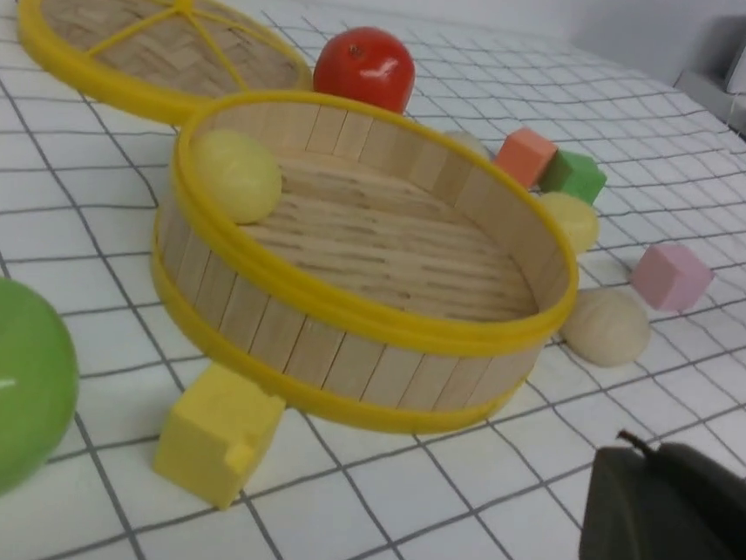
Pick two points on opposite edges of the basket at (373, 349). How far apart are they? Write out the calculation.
Real size: about 18.8 cm
Edge pixels: (171, 176), (539, 352)
Size in pixels = sqrt((539 - 171)^2 + (352 - 176)^2) = 408 px
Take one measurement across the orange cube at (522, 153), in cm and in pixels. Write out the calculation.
Real size: about 3.9 cm
Edge pixels: (504, 142), (545, 168)
Size in pixels = sqrt((545 - 504)^2 + (168 - 142)^2) = 49 px
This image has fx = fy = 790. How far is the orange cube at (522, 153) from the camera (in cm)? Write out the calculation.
Distance from the camera = focal length * real size / size in pixels = 790 * 3.9 / 49 = 62.9 cm
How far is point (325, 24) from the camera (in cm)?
79.0
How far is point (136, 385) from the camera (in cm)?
33.4
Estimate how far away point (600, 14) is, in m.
1.113
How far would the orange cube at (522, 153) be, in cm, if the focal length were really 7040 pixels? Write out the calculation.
Distance from the camera = focal length * real size / size in pixels = 7040 * 3.9 / 49 = 560.3 cm
